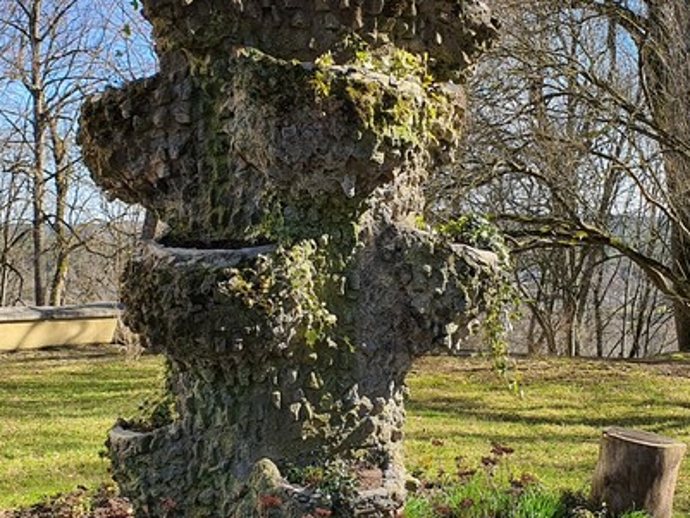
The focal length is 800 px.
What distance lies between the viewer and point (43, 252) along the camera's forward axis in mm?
20689

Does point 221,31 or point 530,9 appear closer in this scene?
point 221,31

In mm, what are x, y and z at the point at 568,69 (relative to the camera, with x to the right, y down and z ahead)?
(2437, -2061, 8484)

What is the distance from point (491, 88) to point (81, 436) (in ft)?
17.8

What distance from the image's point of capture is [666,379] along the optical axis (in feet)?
31.6

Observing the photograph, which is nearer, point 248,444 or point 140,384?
point 248,444

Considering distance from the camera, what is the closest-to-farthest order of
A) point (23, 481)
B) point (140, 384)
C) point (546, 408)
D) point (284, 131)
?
1. point (284, 131)
2. point (23, 481)
3. point (546, 408)
4. point (140, 384)

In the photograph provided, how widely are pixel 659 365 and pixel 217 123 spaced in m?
9.58

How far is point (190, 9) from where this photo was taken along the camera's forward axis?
3.29 m

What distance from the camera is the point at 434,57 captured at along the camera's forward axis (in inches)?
143

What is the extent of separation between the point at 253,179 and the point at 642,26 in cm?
710

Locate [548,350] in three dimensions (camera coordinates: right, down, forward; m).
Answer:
(3.80, 1.70, 14.71)

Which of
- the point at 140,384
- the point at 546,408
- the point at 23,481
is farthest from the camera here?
the point at 140,384

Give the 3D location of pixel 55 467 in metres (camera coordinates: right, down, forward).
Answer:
(-1.97, 1.43, 5.86)

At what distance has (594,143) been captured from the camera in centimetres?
968

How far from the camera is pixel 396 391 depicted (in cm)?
366

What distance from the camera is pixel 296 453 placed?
3.41m

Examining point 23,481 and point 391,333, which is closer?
point 391,333

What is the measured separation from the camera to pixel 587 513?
403cm

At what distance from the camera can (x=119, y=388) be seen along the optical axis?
9.64m

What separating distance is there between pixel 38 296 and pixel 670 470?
18.7m

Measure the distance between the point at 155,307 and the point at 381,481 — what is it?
1201mm

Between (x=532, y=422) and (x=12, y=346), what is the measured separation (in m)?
9.90
